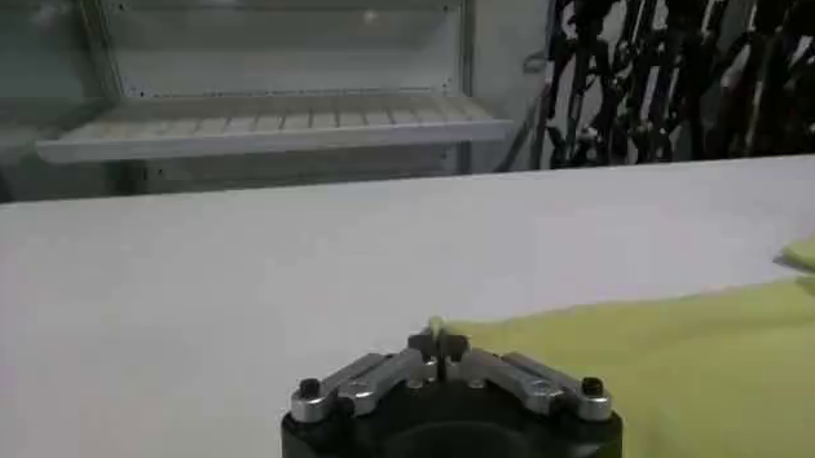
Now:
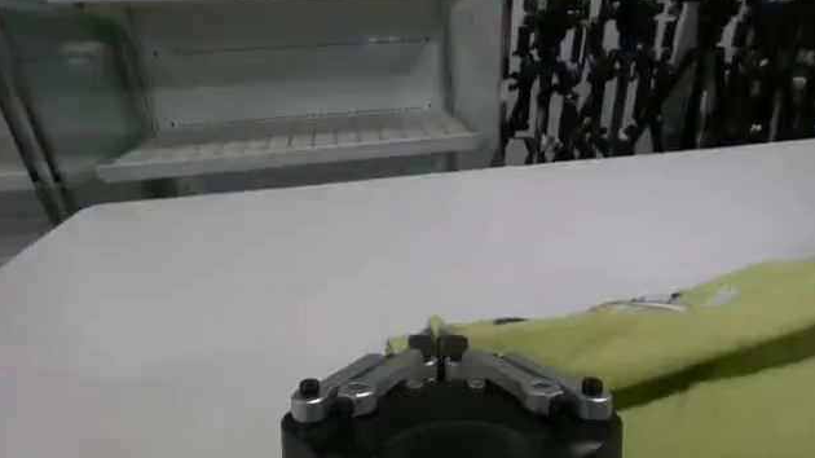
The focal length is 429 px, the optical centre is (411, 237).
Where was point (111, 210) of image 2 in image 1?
[17, 213]
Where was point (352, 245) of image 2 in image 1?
[386, 294]
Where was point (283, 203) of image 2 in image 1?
[275, 212]
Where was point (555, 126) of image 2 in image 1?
[590, 115]
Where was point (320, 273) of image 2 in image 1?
[338, 355]
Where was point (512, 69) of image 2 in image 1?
[540, 48]
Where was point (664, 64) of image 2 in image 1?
[709, 49]
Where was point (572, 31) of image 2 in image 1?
[621, 4]
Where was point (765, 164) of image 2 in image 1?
out of view
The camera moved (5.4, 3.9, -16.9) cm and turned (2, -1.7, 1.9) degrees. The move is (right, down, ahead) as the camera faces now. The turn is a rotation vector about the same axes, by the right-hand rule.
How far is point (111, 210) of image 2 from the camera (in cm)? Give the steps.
Same point in image 1: (17, 213)
Lens distortion: small
Corrected for the turn = (17, 213) rotated by (-2, 1.7, -1.9) degrees = (40, 241)
Disparity in x = 40 - 111 = -71 px
Pixels from centre = 40 - 411 = -371 px
Depth = (focal length · move right - pixels from centre · move ahead) / disparity = (429 · 5.4 - (-371) · (-16.9)) / (-71) = (2316.6 - 6269.9) / (-71) = -3953.3 / (-71) = 55.7 cm
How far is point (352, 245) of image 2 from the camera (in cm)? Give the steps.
Same point in image 1: (386, 294)
Lens distortion: small
Corrected for the turn = (386, 294) rotated by (-2, 1.7, -1.9) degrees = (401, 310)
Disparity in y = 310 - 245 = 65 px
Pixels from centre = 310 - 237 = 73 px
Depth = (focal length · move down - pixels from centre · move ahead) / disparity = (429 · 3.9 - 73 · (-16.9)) / 65 = (1673.1 - (-1233.7)) / 65 = 2906.8 / 65 = 44.7 cm
